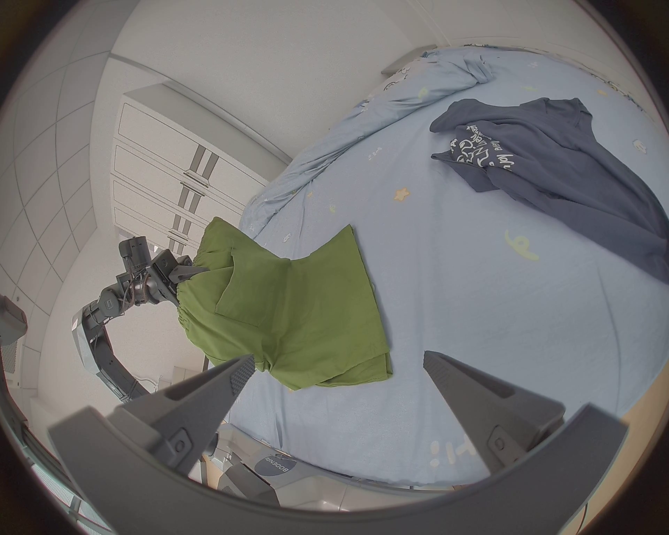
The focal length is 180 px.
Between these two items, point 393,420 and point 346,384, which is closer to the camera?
point 393,420

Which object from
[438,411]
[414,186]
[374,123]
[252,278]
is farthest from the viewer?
[374,123]

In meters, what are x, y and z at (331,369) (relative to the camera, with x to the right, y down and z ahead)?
(-0.005, 0.158, 0.263)

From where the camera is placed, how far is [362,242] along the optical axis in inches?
13.92

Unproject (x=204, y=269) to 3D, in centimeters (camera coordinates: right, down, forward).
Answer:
(-20.0, 0.1, 24.1)

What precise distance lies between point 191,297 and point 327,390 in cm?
25.6

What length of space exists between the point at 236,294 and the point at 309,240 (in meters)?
0.30

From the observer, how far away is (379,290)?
0.28 metres

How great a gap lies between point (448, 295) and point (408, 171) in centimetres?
27.5

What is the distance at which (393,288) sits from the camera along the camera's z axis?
0.26m

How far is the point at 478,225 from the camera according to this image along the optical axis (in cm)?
20.1

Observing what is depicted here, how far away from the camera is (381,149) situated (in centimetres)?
44.6

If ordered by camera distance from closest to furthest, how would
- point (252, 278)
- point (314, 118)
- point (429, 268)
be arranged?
point (429, 268), point (252, 278), point (314, 118)

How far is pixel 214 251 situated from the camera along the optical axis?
0.26 m

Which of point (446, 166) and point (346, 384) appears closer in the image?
point (346, 384)

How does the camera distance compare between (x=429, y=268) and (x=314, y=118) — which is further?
(x=314, y=118)

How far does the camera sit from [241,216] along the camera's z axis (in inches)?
54.65

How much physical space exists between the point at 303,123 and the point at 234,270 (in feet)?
5.56

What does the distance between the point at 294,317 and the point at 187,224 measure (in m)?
1.89

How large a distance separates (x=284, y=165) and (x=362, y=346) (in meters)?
1.80

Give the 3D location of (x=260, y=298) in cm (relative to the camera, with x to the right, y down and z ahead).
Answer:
(-12.5, 5.0, 29.1)

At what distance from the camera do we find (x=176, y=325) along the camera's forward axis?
2.36m

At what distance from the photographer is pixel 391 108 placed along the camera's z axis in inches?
16.86
